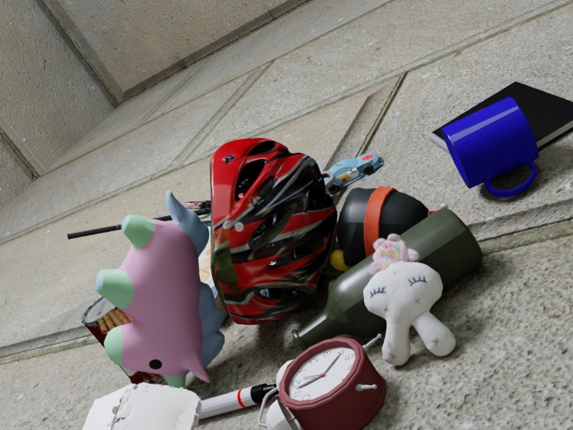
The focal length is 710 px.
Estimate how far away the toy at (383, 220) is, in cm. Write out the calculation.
Edge pixels: (330, 264), (423, 203)
Real size ≈ 12.7 cm
Size in the image = sqrt((423 - 330)^2 + (264 - 203)^2) = 111 px
Depth = focal length * real size / size in the image = 710 * 12.7 / 111 = 81.2 cm
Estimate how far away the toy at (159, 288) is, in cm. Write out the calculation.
Edge pixels: (169, 190), (198, 378)
Real size ≈ 22.7 cm
Size in the image = sqrt((198 - 169)^2 + (378 - 190)^2) = 190 px
Depth = focal length * real size / size in the image = 710 * 22.7 / 190 = 84.8 cm
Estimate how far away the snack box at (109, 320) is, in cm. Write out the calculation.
Edge pixels: (94, 302), (160, 383)
Real size ≈ 13.7 cm
Size in the image = sqrt((160 - 94)^2 + (383 - 302)^2) = 104 px
Depth = focal length * real size / size in the image = 710 * 13.7 / 104 = 93.5 cm
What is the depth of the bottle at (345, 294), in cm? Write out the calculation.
Edge pixels: (297, 343), (470, 231)
Real size ≈ 21.4 cm
Size in the image = sqrt((470 - 297)^2 + (343 - 231)^2) = 206 px
Depth = focal length * real size / size in the image = 710 * 21.4 / 206 = 73.8 cm
